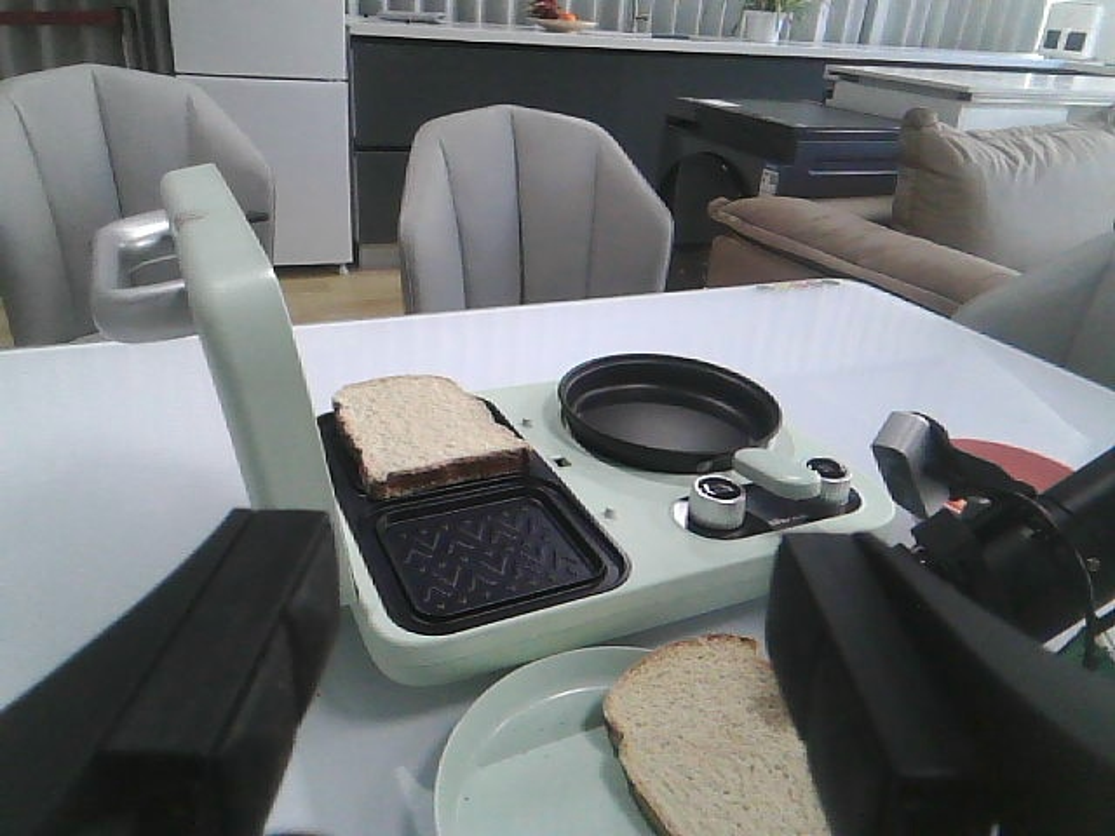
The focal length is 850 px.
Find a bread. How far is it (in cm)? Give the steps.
Position in the image: (420, 434)
Opposite edges: (350, 445), (492, 415)
Span in pixels = sqrt((492 - 350)^2 + (445 - 415)^2) = 145 px
Actual span: about 9.9 cm
Depth = focal length * actual span / span in pixels = 850 * 9.9 / 145 = 58.0 cm
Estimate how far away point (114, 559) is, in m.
0.54
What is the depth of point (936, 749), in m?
0.08
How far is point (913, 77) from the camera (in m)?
2.39
